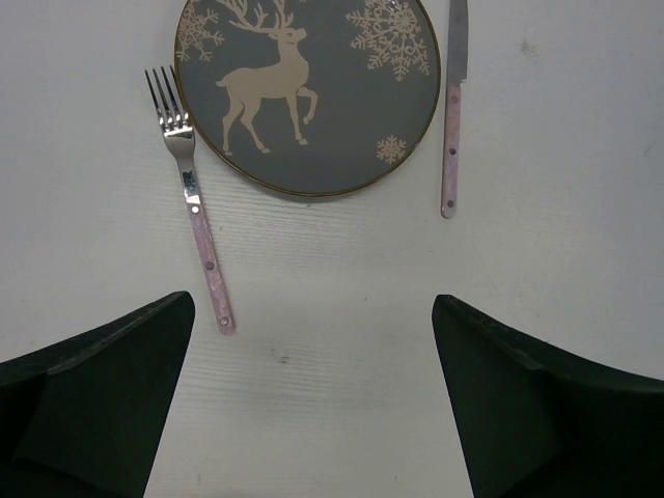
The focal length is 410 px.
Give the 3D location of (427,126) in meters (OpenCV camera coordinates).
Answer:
(0.084, -0.109, 0.341)

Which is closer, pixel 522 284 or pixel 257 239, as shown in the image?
pixel 257 239

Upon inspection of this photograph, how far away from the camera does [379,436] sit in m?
0.35

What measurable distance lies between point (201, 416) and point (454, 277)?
24.3cm

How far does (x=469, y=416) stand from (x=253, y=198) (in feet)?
0.86

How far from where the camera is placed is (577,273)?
372 mm

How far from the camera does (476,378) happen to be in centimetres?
10.7

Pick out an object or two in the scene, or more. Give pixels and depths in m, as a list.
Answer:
- pink-handled fork [195, 209]: 0.325 m
- grey reindeer plate [306, 92]: 0.337 m
- pink-handled knife [452, 114]: 0.355 m

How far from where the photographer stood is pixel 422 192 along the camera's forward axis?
0.35 meters

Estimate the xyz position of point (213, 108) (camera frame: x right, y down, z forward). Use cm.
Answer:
(-9.1, -11.7, 32.1)

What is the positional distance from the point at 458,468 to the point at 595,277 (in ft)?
0.71

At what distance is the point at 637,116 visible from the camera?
14.98 inches

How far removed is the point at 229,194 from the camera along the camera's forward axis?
1.091ft

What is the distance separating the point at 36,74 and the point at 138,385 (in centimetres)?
32.5

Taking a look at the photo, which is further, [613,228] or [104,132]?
[613,228]

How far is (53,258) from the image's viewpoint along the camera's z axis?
314 mm

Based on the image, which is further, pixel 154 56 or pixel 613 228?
pixel 613 228

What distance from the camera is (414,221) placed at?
353 mm
